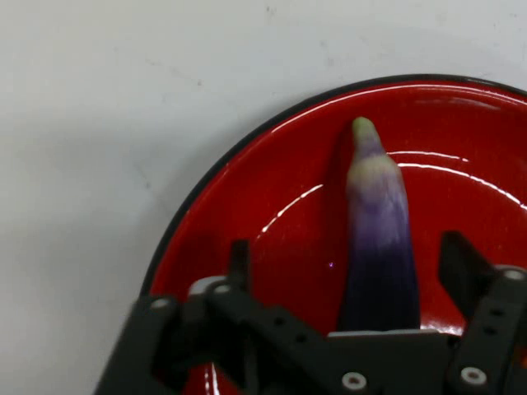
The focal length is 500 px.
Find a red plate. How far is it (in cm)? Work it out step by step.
Position in the image: (453, 131)
Endpoints: (334, 90), (334, 326)
Apparent size = 326 - 90 = 236 px
Physical size ≈ 9.6 cm
Distance from the camera = focal length × physical size / apparent size = 500 × 9.6 / 236 = 20.3 cm
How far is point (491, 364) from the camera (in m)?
0.097
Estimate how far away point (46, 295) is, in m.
0.207
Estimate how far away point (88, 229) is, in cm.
21.1
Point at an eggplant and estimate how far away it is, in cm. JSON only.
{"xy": [381, 294], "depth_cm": 18.7}
